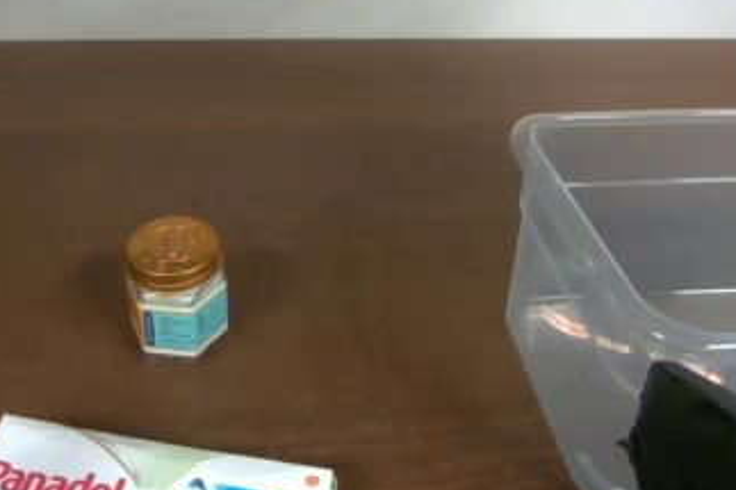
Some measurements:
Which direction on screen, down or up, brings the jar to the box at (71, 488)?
down
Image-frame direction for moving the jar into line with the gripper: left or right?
right
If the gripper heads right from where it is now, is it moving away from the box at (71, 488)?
yep
